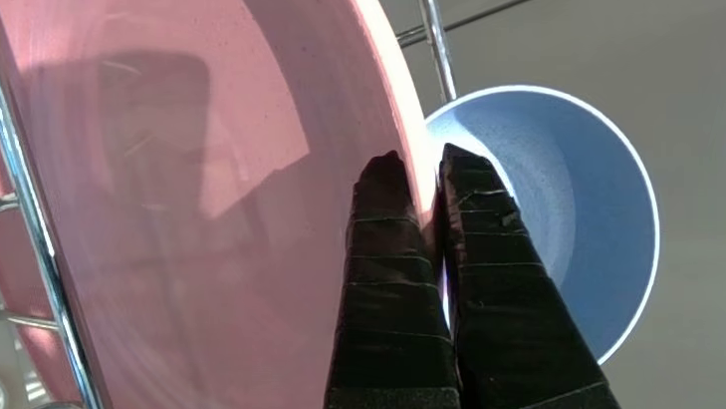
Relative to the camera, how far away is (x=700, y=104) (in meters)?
0.313

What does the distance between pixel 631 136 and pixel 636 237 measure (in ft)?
0.381

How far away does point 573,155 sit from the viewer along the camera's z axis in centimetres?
26.2

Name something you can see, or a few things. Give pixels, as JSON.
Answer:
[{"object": "pink plate", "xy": [169, 168]}]

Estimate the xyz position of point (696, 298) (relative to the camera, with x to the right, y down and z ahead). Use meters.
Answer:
(0.178, 0.050, 0.341)

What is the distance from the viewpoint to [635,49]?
1.083 feet

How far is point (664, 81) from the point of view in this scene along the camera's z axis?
1.062ft

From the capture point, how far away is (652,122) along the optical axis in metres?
0.334

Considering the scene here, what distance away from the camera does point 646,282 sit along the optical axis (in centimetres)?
24.0

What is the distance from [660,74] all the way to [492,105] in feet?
0.428

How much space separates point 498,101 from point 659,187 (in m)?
0.146

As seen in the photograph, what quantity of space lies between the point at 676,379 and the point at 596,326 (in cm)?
14.9

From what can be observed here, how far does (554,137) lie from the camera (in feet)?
0.854

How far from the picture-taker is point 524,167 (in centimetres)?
27.4

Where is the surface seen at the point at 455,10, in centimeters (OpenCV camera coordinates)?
(5.9, -12.4, 41.5)
